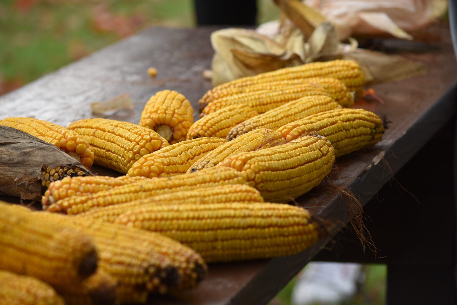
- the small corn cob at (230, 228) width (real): 4.6 cm.
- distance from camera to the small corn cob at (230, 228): 53.9 cm.
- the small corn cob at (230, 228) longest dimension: 16.5 cm.
